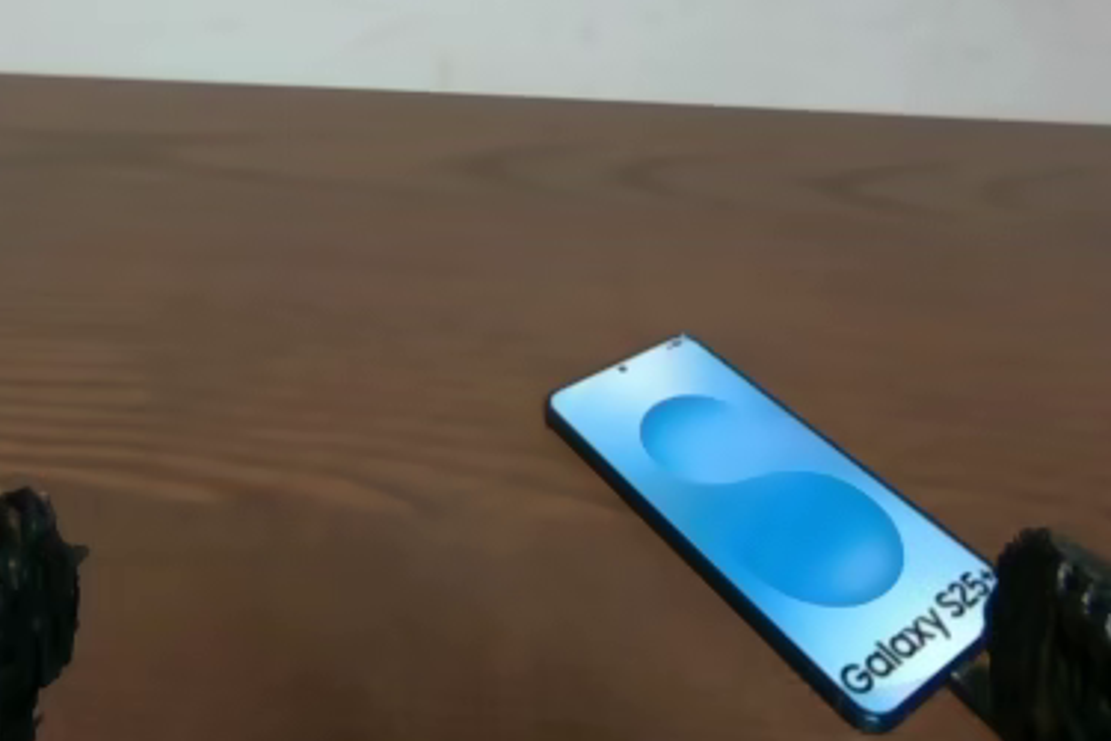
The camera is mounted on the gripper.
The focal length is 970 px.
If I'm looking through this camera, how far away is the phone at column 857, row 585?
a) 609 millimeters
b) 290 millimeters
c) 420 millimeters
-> b
